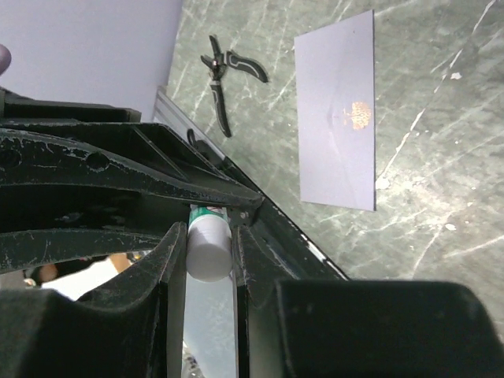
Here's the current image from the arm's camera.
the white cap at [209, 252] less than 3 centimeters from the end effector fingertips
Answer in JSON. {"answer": true}
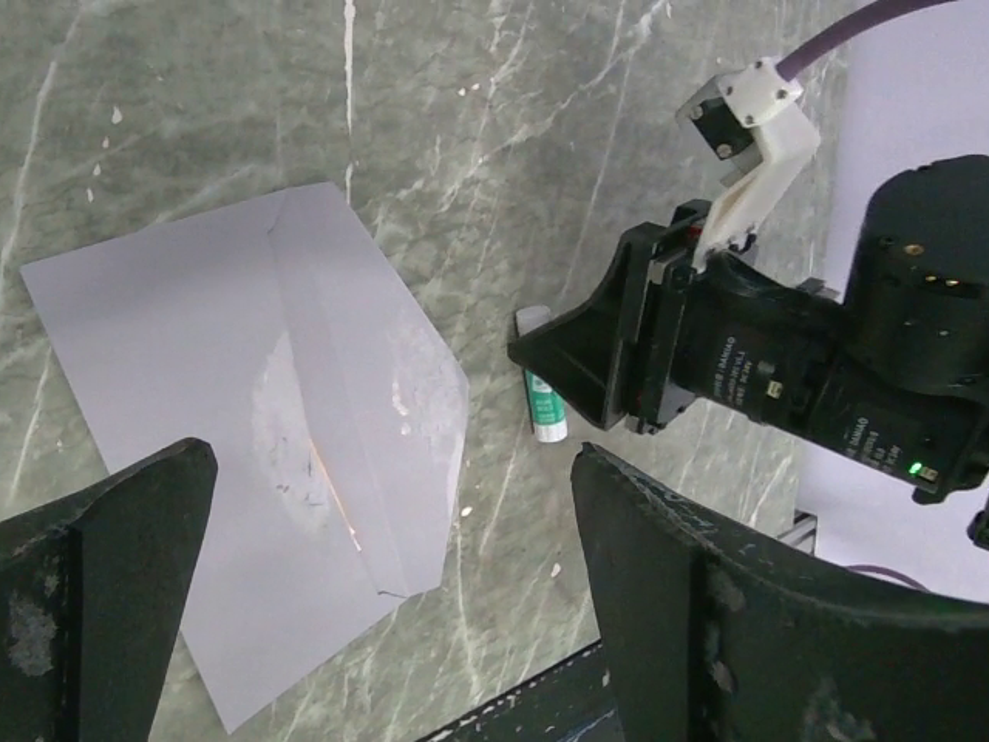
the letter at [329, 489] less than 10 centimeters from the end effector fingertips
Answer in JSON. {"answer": false}
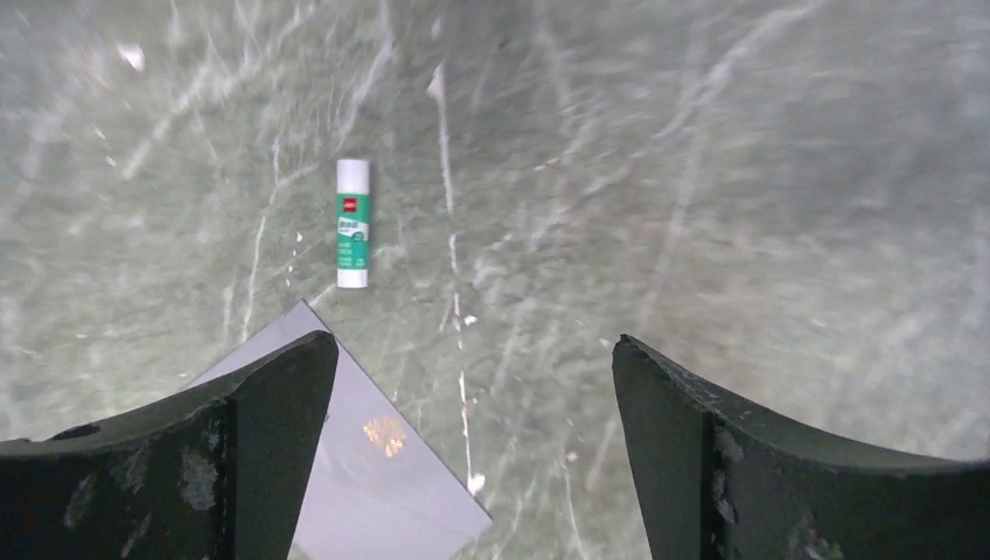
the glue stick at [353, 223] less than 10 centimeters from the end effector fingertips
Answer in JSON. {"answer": false}
